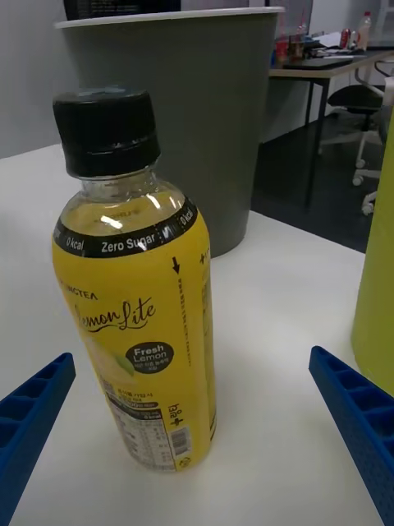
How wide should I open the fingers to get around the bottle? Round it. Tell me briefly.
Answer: Around 6 centimetres, I'd say.
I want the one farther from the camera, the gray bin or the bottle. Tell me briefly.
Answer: Probably the gray bin.
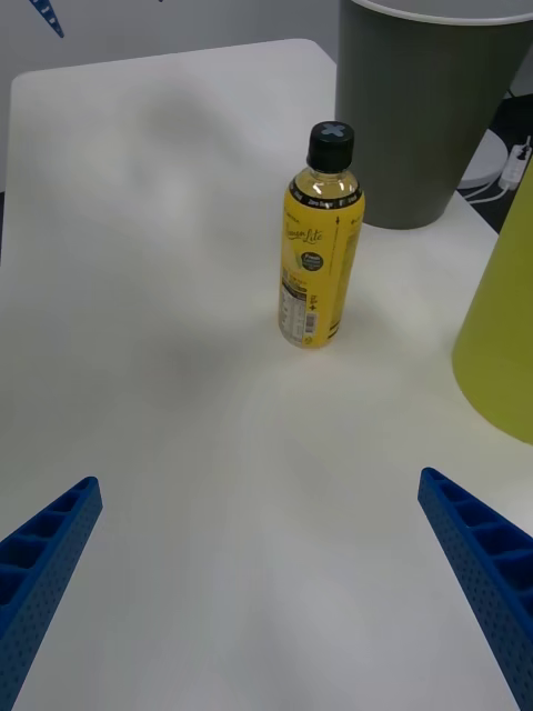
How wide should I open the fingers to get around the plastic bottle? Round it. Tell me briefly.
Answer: Around 6 centimetres, I'd say.
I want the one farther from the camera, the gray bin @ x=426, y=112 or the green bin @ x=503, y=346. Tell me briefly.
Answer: Probably the gray bin.
